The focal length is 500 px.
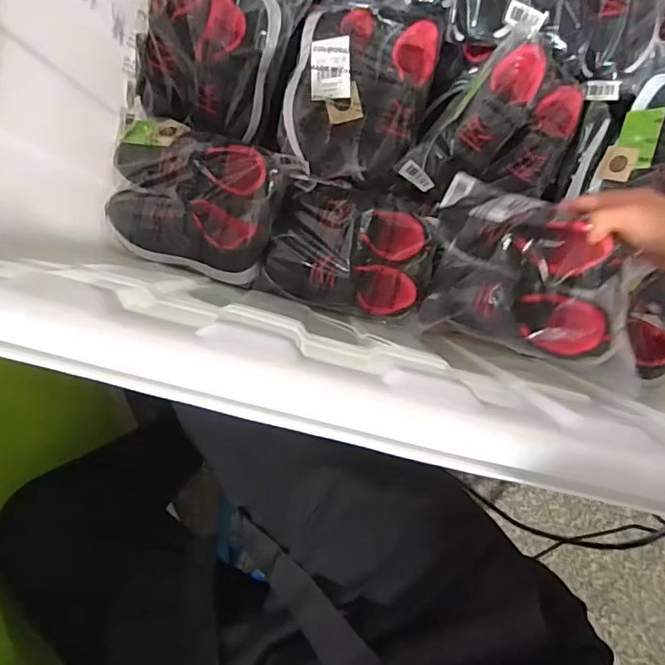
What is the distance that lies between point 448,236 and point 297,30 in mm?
343

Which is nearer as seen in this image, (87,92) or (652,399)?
(87,92)

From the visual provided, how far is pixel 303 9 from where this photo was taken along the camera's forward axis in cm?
63.8

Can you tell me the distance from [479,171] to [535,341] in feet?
0.908

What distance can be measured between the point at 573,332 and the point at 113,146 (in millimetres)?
620

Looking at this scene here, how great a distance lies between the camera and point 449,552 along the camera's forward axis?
398 millimetres

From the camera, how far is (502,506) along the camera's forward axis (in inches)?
40.93

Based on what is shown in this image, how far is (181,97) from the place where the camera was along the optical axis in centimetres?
67.8

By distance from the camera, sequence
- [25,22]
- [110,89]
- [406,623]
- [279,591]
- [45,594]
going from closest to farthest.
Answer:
[406,623]
[279,591]
[25,22]
[45,594]
[110,89]

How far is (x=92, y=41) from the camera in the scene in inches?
22.86

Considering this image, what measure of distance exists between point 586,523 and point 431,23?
0.977 meters

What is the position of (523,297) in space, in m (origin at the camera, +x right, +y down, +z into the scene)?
(0.208, -0.038, 0.548)

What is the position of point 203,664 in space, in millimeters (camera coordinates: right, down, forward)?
(-106, 272, 412)

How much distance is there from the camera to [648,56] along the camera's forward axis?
66.3 centimetres

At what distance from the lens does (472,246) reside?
23.53 inches

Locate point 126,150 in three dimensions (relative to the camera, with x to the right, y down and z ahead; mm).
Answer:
(-273, -242, 664)

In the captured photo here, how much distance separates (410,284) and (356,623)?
0.406m

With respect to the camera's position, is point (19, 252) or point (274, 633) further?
point (19, 252)

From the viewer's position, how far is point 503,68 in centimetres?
63.8

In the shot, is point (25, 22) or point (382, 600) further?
point (25, 22)

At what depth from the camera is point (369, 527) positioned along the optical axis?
15.55 inches

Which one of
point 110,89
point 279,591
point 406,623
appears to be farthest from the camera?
point 110,89

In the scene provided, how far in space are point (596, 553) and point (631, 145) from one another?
829 millimetres
